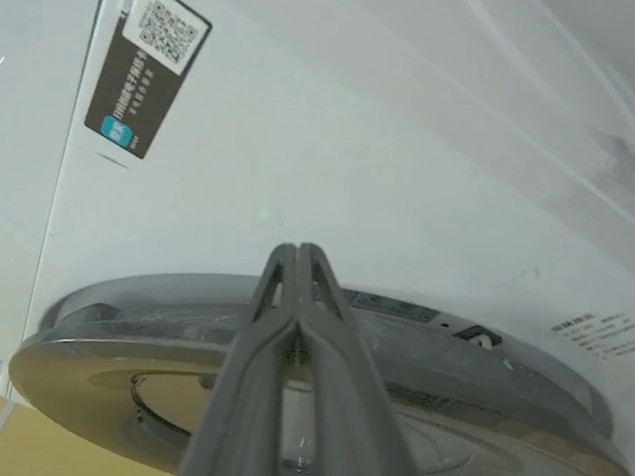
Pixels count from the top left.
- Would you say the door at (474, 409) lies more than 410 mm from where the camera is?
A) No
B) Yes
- A
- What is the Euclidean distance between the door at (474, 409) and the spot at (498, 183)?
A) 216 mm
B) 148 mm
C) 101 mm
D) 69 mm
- C
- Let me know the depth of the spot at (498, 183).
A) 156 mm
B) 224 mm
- A
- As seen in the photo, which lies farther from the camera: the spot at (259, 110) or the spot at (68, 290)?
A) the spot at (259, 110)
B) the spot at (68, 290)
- B
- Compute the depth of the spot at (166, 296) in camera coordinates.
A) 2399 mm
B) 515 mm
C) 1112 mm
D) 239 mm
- D
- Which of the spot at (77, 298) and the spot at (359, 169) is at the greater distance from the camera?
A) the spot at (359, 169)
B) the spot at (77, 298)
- B
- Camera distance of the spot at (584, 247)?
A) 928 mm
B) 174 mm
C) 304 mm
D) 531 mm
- B
